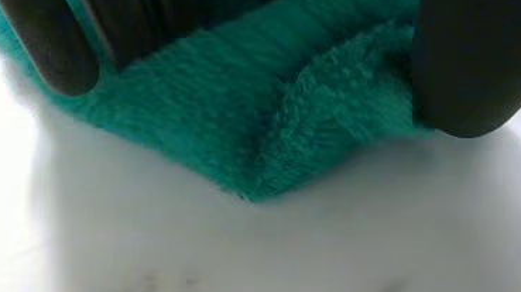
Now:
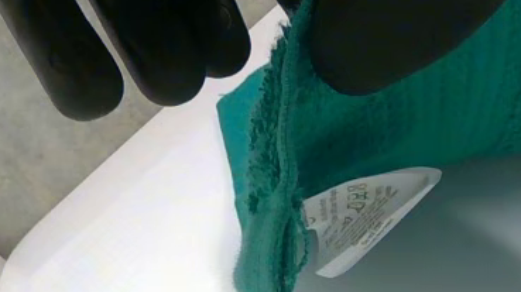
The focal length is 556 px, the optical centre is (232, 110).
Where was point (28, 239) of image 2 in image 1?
out of view
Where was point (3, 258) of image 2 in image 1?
out of view
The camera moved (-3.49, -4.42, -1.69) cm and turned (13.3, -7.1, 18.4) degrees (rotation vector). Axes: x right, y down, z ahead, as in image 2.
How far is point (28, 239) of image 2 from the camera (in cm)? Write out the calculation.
Match in image 1: out of view, so can't triangulate
Depth ≈ 63.4 cm
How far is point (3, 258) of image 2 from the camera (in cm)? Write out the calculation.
Match in image 1: out of view, so can't triangulate
Depth ≈ 64.3 cm
